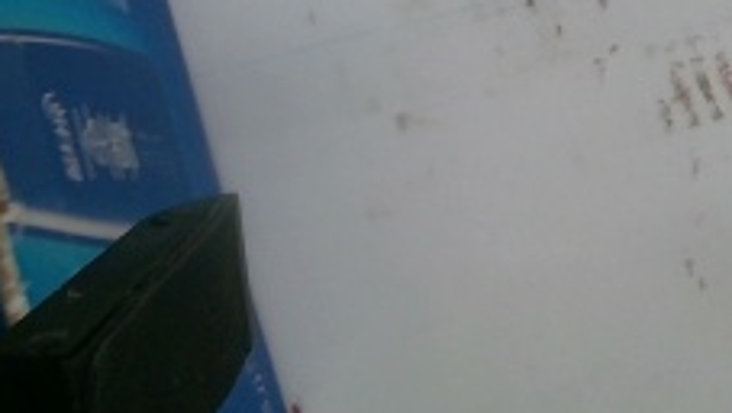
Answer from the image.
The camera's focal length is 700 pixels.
I need to know if the spot at pixel (533,91) is closer than 70 cm to the camera.
A: Yes B: No
A
As seen in the photo, which lies farther from the camera: the spot at pixel (20,211) or the spot at pixel (291,375)?
A: the spot at pixel (291,375) B: the spot at pixel (20,211)
A
20 cm: is the spot at pixel (727,172) farther than that from the camera?
A: Yes B: No
A
Give the depth of the spot at pixel (662,317) relative to the camera.
A: 30 cm B: 58 cm
A
Tell me the distance between the camera and the spot at pixel (643,211).
A: 30 cm B: 20 cm
A
Say whether the spot at pixel (366,343) is located less than 10 cm from the camera that shot this.
A: No B: Yes
A
